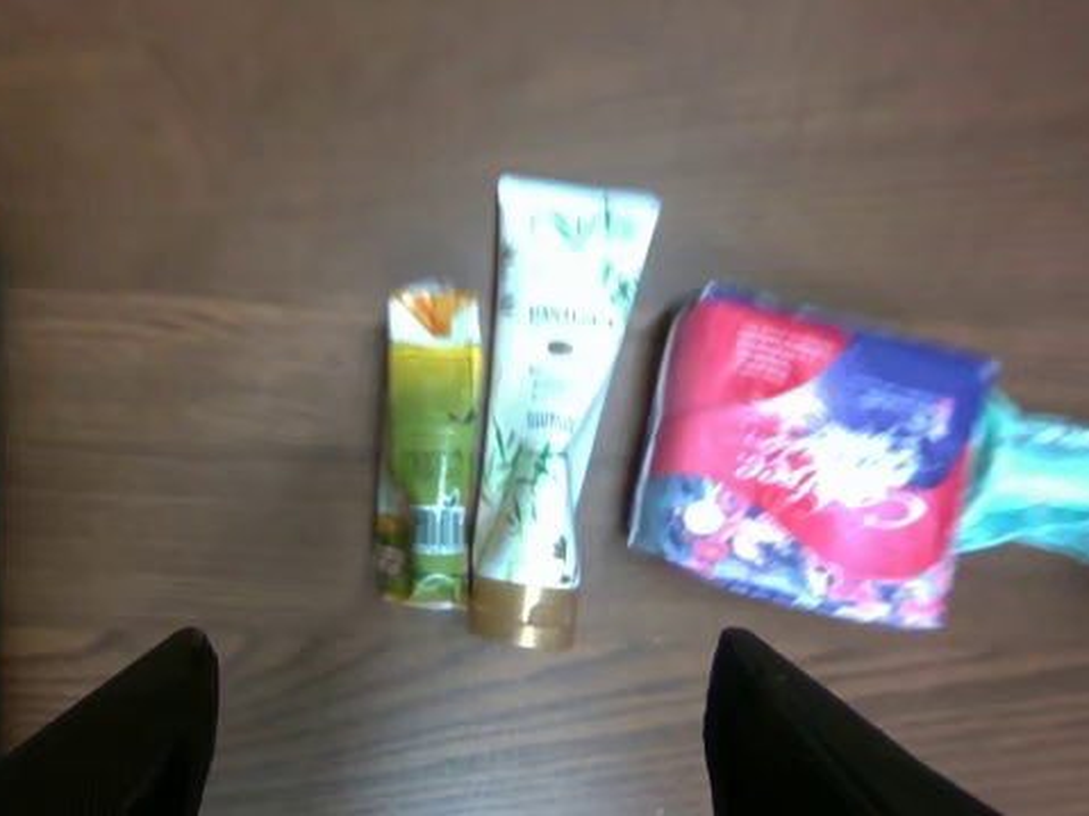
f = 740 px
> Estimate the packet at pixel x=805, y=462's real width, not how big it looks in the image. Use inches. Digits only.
5.2
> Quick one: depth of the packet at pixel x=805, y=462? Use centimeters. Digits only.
30.3
